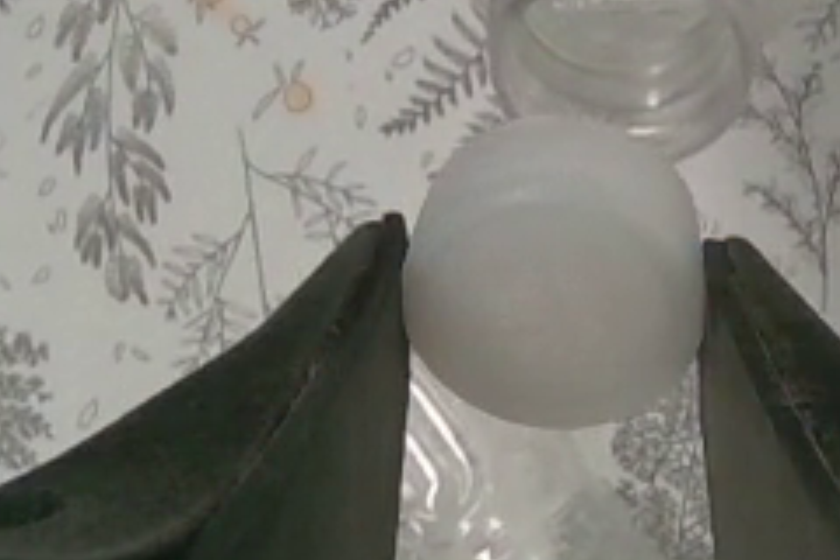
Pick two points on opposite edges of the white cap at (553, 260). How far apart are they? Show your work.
Real size ≈ 3.3 cm
Opposite edges: (553, 117), (553, 428)
Size in the image = 428 - 117 = 311 px
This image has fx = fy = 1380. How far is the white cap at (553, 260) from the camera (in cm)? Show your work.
Depth = focal length * real size / size in the image = 1380 * 3.3 / 311 = 14.6 cm
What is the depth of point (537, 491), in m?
0.38
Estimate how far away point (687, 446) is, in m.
0.39
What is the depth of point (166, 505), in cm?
7.7
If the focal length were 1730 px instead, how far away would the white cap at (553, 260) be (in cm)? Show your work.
Depth = focal length * real size / size in the image = 1730 * 3.3 / 311 = 18.4 cm
